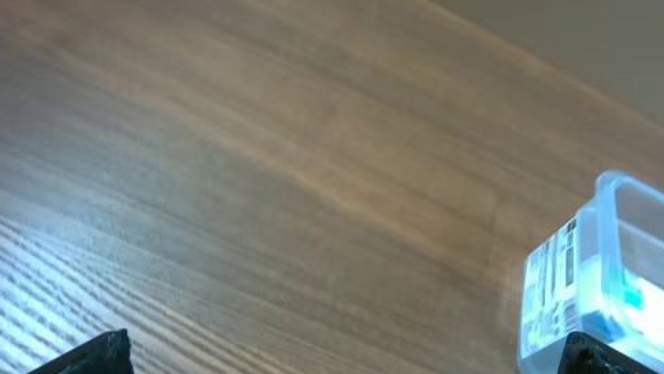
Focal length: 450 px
### Tell which is farther away: the surface at (69,359) or the surface at (237,223). Answer in a sentence.
The surface at (237,223) is the more distant one.

### From the camera's point of view, is the surface at (583,152) more than 1000 mm away?
no

### Estimate the true distance between the surface at (69,359) and the surface at (411,195). In mm, please. Tell me briefly.
Just about 302 mm.

### Need depth of the surface at (82,125) from the camera. In mm, please. Answer in a sentence.
The camera is 306 mm from the surface at (82,125).

### How far off is the surface at (583,152) from the surface at (82,125)? In mm, please. Tell me briefly.
~475 mm

### In terms of distance to the camera, which is greater: the surface at (411,195) or the surface at (255,234)? Answer in a sentence.
I'd go with the surface at (411,195).

### Along the viewing direction, how far away is the surface at (126,73)? In mm, please. Tell me briefly.
Depth: 346 mm.

